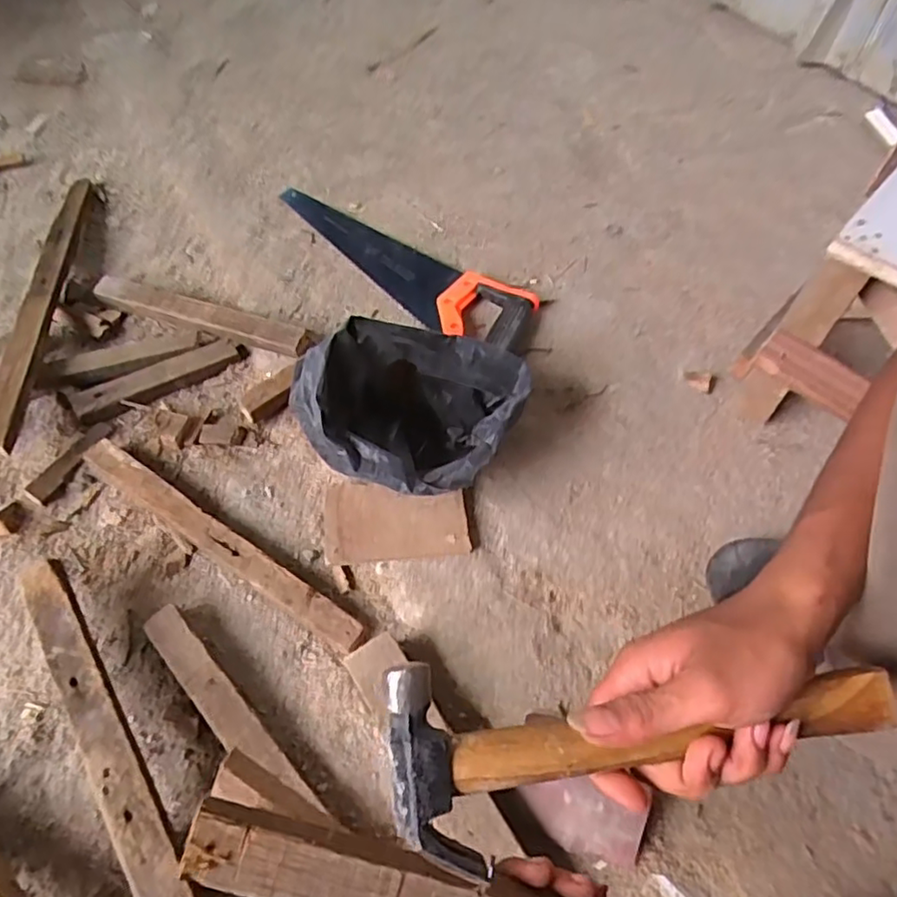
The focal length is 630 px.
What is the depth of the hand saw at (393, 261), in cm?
77.4
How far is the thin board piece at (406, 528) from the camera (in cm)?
58.4
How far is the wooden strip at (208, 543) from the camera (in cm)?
57.1
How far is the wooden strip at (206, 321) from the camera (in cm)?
71.0
